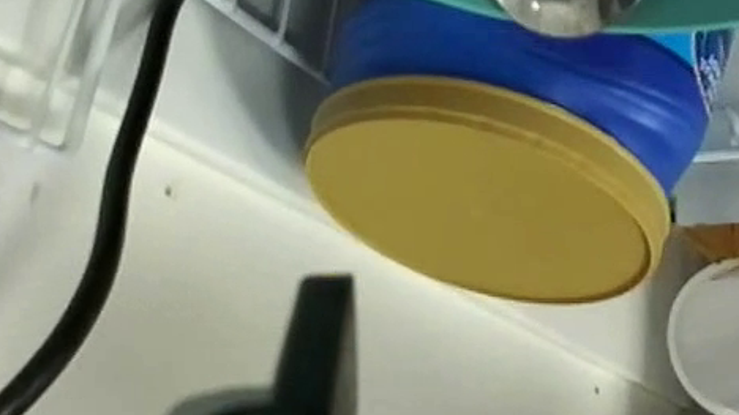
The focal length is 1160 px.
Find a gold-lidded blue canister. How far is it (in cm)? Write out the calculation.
Pixel: (495, 180)
Endpoints: (313, 120), (680, 182)
Size in pixels = √((680 − 313)² + (182 − 120)²) = 372 px
Physical size ≈ 14.7 cm
Depth = focal length × physical size ÷ size in pixels = 1160 × 14.7 ÷ 372 = 45.8 cm
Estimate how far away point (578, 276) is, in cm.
50.4
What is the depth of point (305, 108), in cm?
53.9
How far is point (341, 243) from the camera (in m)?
0.582
